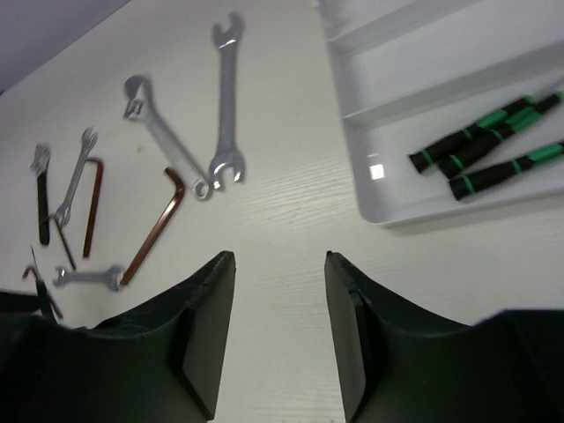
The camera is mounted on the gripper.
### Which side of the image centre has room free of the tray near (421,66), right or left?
left

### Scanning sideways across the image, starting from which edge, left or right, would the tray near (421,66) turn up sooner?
right

